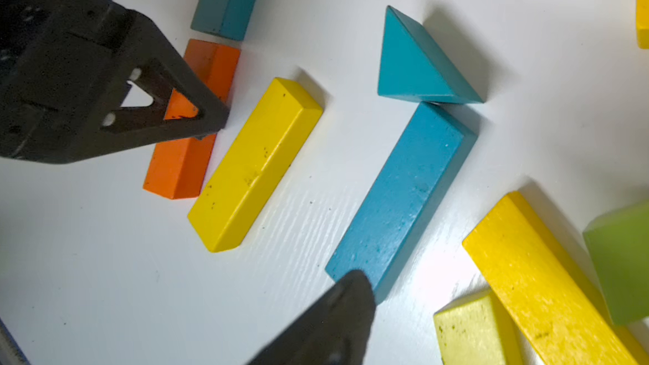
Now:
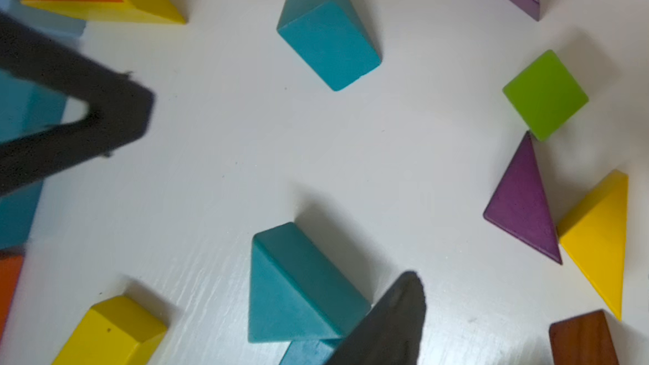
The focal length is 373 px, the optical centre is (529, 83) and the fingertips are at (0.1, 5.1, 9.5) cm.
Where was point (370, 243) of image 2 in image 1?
[489, 48]
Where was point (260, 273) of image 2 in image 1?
[390, 32]
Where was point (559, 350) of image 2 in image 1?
out of view
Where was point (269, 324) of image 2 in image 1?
[396, 79]
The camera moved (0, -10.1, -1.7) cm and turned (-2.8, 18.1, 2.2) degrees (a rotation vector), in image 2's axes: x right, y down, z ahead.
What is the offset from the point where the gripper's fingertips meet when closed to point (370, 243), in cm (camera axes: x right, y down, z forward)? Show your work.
In image 1: (489, 48)
Lens distortion: small
With the camera's turn undone = (489, 48) rotated by (2.8, -18.1, -2.2) degrees = (359, 29)
Shift in y = 29 − 243 = -214 px
Pixels from centre = 29 − 83 = -54 px
Depth = (focal length × move down − pixels from centre × move ahead) ÷ shift = (373 × (-10.1) − (-54) × (-1.7)) ÷ (-214) = (-3767.3 − 91.8) ÷ (-214) = -3859.1 ÷ (-214) = 18.0 cm
Right of the camera ≈ -7.7 cm
Down from the camera ≈ 7.3 cm
Offset = (right, down, depth) − fingertips = (-7.7, 7.3, 18.0) − (0.1, 5.1, 9.5) = (-7.8, 2.2, 8.5) cm
Would the fingertips close on that exact spot? no
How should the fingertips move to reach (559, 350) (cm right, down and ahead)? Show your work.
In image 1: out of view, so can't triangulate
Depth ≈ 17.9 cm
Right of the camera ≈ 1.4 cm
Down from the camera ≈ 12.0 cm
Offset = (right, down, depth) − fingertips = (1.4, 12.0, 17.9) − (0.1, 5.1, 9.5) = (1.3, 6.9, 8.4) cm
Would the fingertips close on that exact spot? no
